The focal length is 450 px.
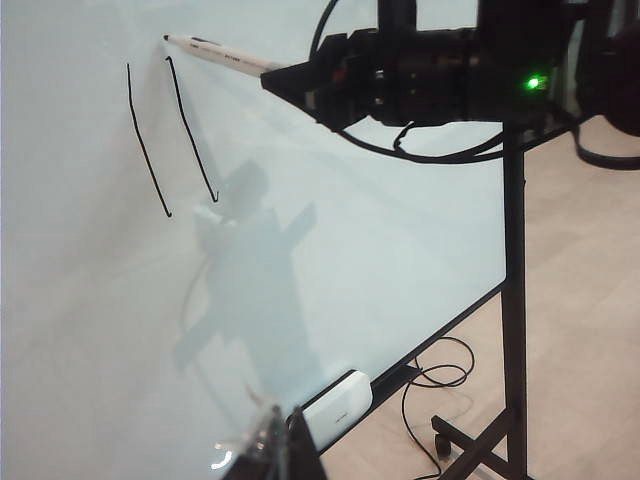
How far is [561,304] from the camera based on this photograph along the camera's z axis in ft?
5.95

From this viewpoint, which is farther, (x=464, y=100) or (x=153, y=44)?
(x=153, y=44)

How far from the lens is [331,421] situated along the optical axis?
0.60 metres

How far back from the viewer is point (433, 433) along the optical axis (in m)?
1.40

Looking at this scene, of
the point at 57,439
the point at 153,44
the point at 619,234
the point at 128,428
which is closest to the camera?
the point at 153,44

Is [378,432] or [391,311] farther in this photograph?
[378,432]

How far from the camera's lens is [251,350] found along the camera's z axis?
531mm

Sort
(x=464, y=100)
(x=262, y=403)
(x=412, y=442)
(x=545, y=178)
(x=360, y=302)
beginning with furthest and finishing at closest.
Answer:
(x=545, y=178), (x=412, y=442), (x=360, y=302), (x=262, y=403), (x=464, y=100)

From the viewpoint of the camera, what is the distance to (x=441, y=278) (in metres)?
0.73

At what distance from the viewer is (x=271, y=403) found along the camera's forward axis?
1.869 feet

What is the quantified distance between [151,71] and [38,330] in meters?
0.24

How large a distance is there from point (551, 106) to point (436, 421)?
123.1 centimetres

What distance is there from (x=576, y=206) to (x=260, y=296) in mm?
2499

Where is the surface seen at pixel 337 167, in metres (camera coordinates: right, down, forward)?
(0.011, -0.089, 0.547)

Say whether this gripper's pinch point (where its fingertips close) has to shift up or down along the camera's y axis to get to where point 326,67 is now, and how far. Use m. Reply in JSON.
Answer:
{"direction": "up", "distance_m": 0.150}

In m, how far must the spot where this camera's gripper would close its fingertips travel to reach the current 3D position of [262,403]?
0.50

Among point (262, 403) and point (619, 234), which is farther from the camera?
point (619, 234)

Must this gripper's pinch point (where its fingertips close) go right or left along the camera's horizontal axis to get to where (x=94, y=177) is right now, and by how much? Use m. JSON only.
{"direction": "left", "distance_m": 0.190}

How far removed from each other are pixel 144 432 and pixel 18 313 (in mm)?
181

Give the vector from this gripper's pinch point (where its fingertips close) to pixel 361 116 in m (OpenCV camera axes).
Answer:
(0.031, -0.120, 0.202)

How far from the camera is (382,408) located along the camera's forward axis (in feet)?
5.01

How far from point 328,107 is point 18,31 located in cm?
24.9

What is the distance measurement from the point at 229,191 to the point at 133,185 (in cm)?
9.4

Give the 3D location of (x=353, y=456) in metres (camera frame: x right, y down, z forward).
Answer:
(0.075, 0.655, 1.387)

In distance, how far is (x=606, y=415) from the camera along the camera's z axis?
132.2 centimetres

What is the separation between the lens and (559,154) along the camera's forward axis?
10.826 ft

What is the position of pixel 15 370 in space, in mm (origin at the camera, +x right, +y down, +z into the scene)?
(-265, 110, 385)
